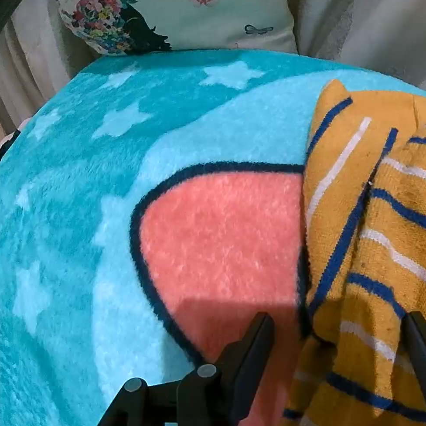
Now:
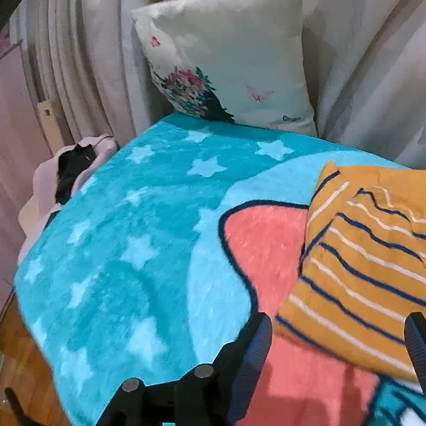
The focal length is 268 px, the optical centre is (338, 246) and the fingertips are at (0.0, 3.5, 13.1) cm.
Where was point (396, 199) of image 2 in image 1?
out of view
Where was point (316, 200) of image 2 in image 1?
[319, 154]
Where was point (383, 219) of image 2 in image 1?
out of view
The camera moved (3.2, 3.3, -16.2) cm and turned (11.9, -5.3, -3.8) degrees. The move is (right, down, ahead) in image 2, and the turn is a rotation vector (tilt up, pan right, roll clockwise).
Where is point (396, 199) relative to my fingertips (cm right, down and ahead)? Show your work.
In image 1: out of view, so can't triangulate
Depth by eye: about 32.9 cm
Right of the camera: about 7.3 cm
Down from the camera: about -6.0 cm
From the fingertips = (right, down, depth) - fingertips = (7.3, -6.0, 32.9) - (0.0, 3.5, 13.1) = (7.3, -9.5, 19.8) cm
Between the fingers? no
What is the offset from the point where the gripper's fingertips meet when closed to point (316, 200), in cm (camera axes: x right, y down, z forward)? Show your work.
In image 1: (319, 154)
Lens distortion: small
With the camera's turn undone = (319, 154) rotated by (-11.9, 5.3, 3.8) degrees = (348, 213)
Shift in x = 348 - 316 = 32 px
Pixels from centre = 348 - 338 = 10 px
Depth = (focal length * move right - pixels from centre * move ahead) / shift = (268 * 3.2 - 10 * (-16.2)) / 32 = (857.6 - (-162)) / 32 = 1019.6 / 32 = 31.9 cm
Right of the camera = (x - centre x) * depth / focal length = (316 - 338) * 31.9 / 268 = -2.6 cm
Down from the camera = (y - centre y) * depth / focal length = (200 - 246) * 31.9 / 268 = -5.5 cm
From the fingertips = (right, down, depth) - fingertips = (-2.6, -5.5, 31.9) - (0.0, 3.5, 13.1) = (-2.6, -9.0, 18.8) cm
Between the fingers? no
